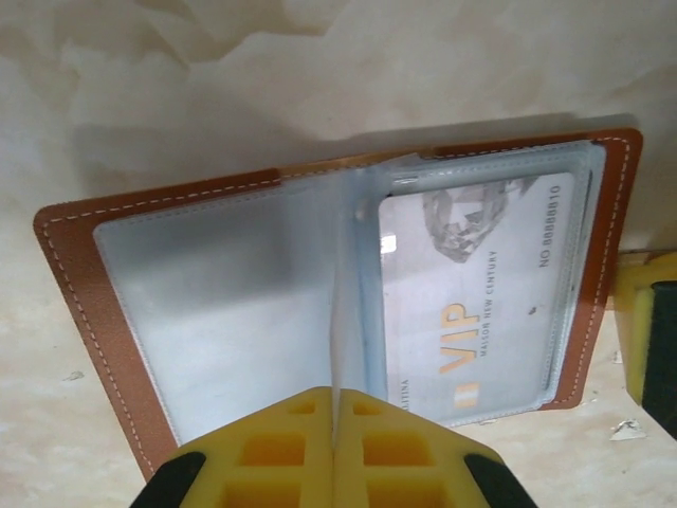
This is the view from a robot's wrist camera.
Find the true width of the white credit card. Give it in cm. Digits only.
5.4
